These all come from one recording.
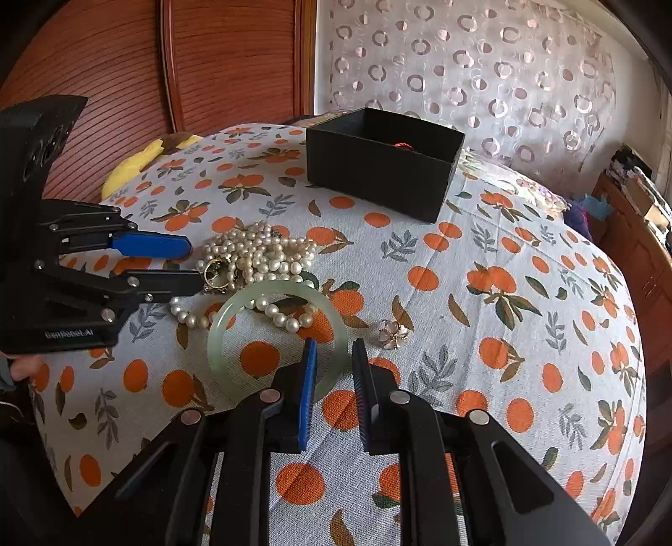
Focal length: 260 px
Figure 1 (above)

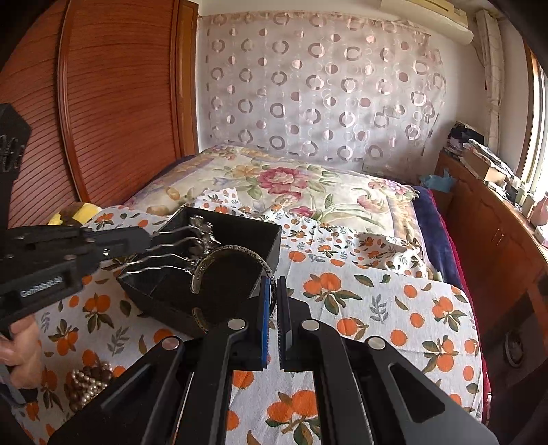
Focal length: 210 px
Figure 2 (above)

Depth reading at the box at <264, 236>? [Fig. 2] 226 mm.
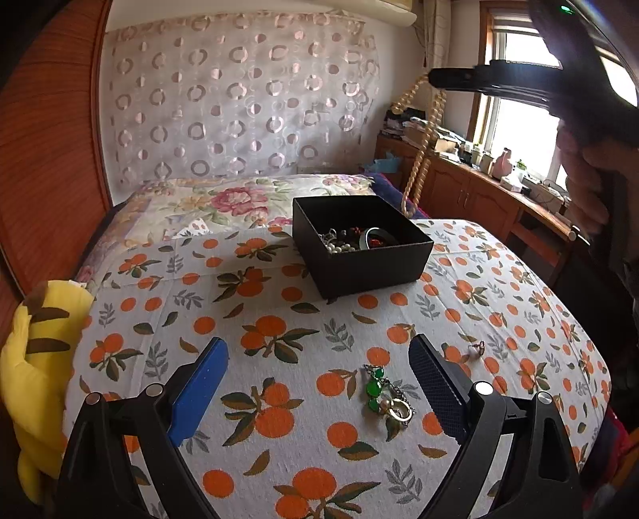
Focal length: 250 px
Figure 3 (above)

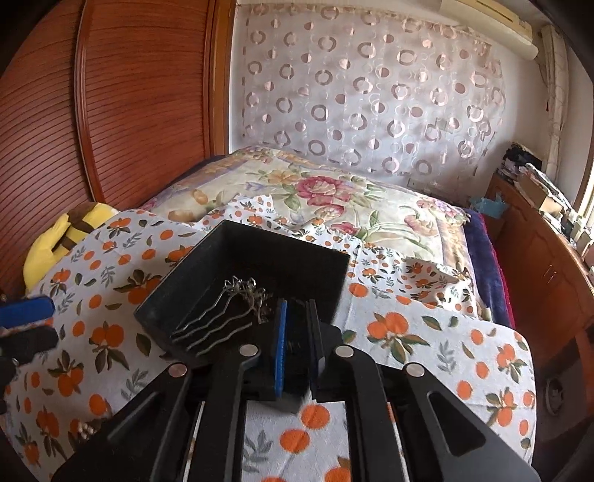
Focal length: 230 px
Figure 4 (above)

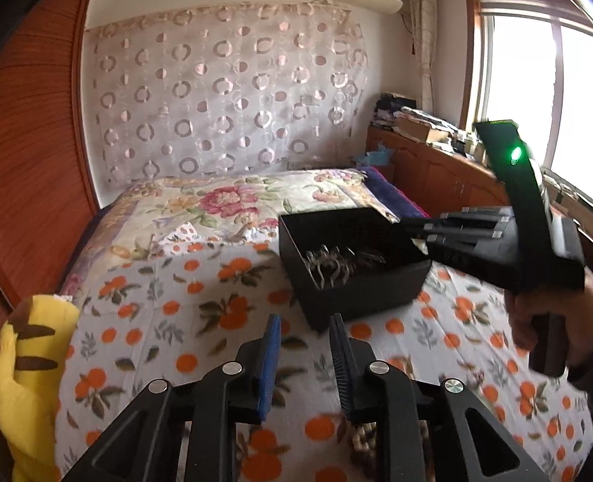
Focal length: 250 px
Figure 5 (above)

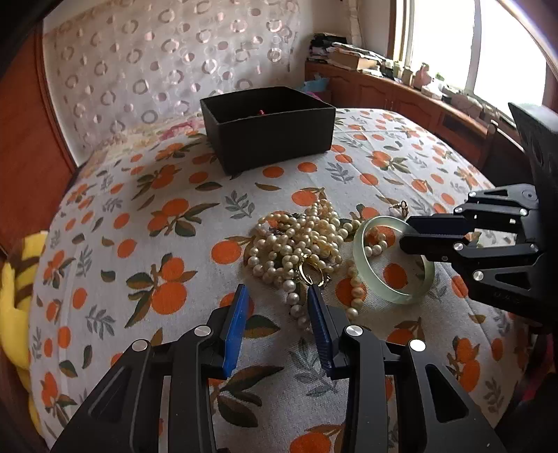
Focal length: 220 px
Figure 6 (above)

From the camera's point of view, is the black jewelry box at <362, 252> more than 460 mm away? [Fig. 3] No.
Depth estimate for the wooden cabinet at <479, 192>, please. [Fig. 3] 1199 mm.
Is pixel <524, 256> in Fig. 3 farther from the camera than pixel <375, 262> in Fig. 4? Yes.
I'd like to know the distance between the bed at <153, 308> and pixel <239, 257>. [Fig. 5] 124 mm.
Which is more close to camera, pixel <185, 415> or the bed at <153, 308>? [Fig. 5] Pixel <185, 415>.
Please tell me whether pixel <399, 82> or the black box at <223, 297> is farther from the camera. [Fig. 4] Pixel <399, 82>.
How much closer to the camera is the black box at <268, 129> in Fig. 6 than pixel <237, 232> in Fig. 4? 28 mm.
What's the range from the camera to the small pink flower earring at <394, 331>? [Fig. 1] 138 mm.
